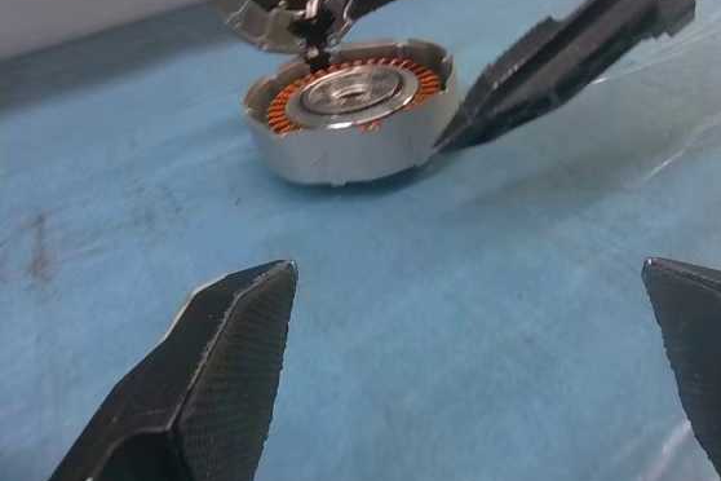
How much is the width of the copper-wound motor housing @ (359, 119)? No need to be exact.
Around 9 cm across.
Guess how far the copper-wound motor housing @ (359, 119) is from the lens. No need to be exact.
Somewhere near 20 cm.
